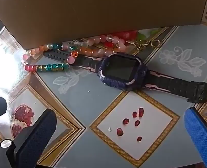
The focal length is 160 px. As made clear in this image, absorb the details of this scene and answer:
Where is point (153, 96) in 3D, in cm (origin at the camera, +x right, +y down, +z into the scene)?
(5.3, 1.4, 16.2)

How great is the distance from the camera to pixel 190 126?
0.313ft

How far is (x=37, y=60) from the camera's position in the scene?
9.77 inches

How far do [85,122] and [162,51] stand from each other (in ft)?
0.397

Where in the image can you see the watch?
[122, 71]

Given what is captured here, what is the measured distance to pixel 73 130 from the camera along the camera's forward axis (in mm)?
168

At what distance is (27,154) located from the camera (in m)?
0.074

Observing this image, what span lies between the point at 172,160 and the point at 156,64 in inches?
4.17

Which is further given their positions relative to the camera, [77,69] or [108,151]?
[77,69]

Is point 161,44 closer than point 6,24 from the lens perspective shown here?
Yes

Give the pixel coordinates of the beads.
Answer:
(54, 67)

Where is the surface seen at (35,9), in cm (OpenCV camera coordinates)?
(-9.9, -10.2, 19.1)

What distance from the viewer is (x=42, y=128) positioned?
0.093 metres

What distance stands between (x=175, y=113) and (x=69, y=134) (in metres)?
0.114

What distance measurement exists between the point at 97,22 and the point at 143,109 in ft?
0.422

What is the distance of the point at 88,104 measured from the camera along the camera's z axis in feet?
0.584

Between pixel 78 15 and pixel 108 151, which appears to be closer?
pixel 108 151

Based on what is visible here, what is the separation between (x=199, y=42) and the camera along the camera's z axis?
16.8 centimetres

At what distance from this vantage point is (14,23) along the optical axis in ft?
0.733

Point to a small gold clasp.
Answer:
(145,43)
